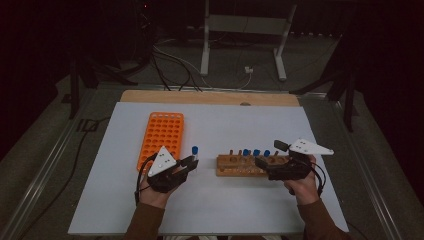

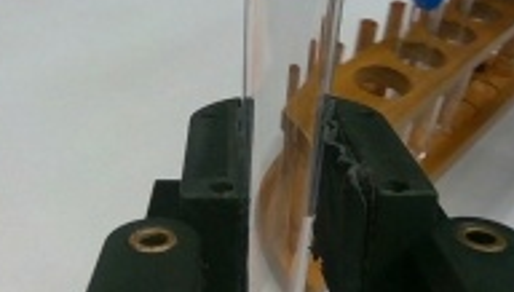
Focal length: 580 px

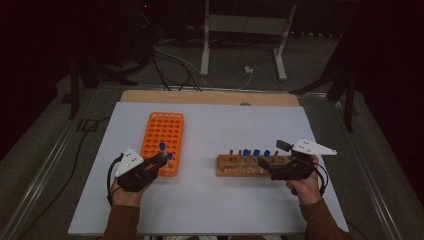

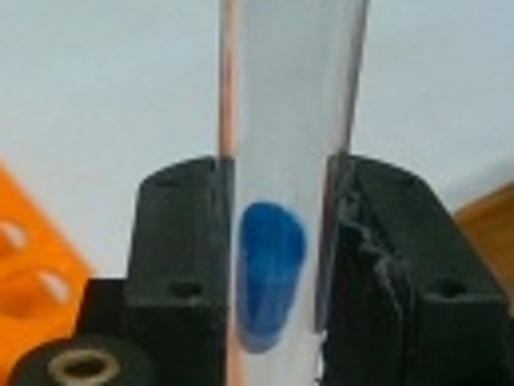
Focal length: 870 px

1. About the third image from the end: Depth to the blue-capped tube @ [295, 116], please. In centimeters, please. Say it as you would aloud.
eight centimetres
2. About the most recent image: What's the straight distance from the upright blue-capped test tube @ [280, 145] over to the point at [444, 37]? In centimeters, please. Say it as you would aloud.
thirty-nine centimetres
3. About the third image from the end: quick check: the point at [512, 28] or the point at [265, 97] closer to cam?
the point at [265, 97]
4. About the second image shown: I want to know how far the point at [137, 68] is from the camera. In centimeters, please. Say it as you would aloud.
thirty-seven centimetres
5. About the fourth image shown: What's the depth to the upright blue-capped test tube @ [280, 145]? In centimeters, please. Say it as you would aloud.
seven centimetres
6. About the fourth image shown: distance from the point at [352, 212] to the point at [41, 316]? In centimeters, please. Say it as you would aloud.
thirteen centimetres
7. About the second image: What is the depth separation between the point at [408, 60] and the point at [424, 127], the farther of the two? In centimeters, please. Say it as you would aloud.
four centimetres
